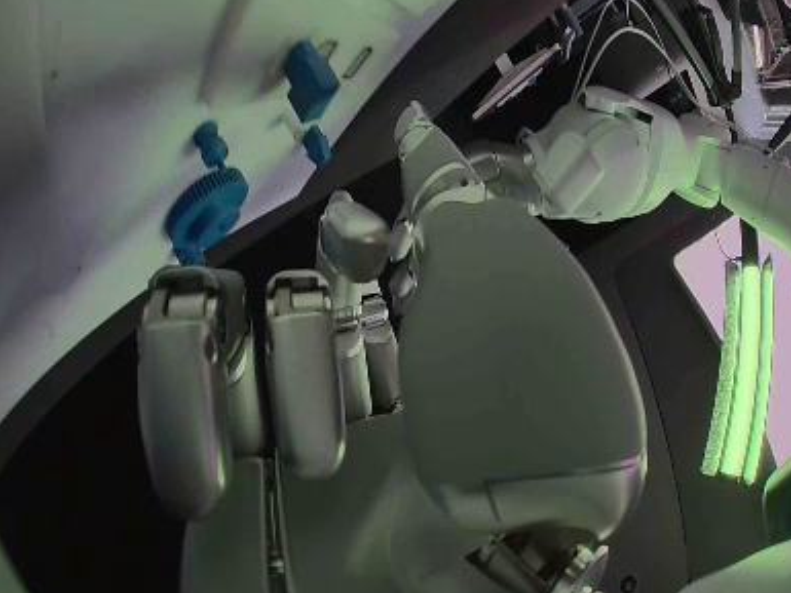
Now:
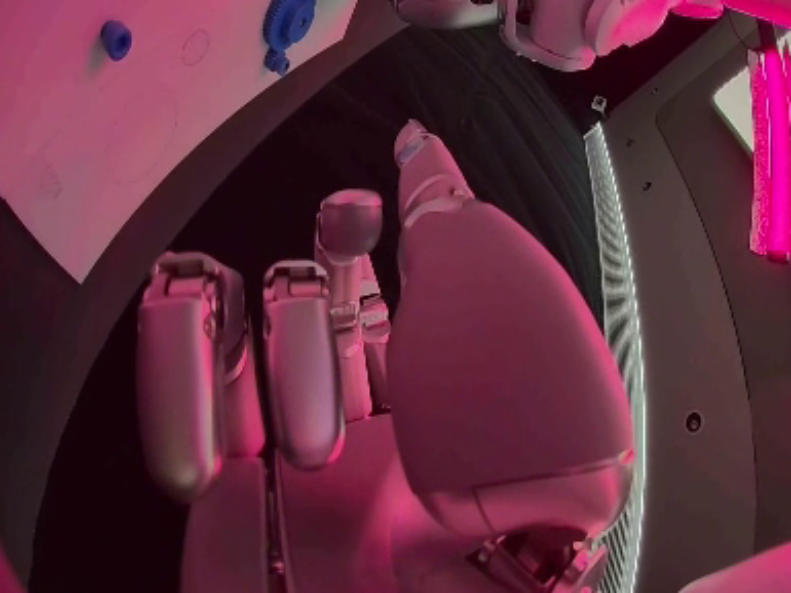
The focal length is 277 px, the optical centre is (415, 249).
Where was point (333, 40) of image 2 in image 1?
[281, 201]
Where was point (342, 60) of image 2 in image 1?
[294, 209]
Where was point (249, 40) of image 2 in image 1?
[146, 244]
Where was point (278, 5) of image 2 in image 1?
[180, 216]
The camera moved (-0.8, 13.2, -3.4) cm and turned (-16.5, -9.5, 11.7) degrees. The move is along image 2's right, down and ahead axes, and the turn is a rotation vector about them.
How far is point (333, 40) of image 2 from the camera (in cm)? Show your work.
In image 1: (281, 201)
Lens distortion: too large to triangulate
Depth by eye ≈ 33.8 cm
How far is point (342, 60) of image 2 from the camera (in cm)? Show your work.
In image 1: (294, 209)
Lens distortion: too large to triangulate
Depth by eye ≈ 42.9 cm
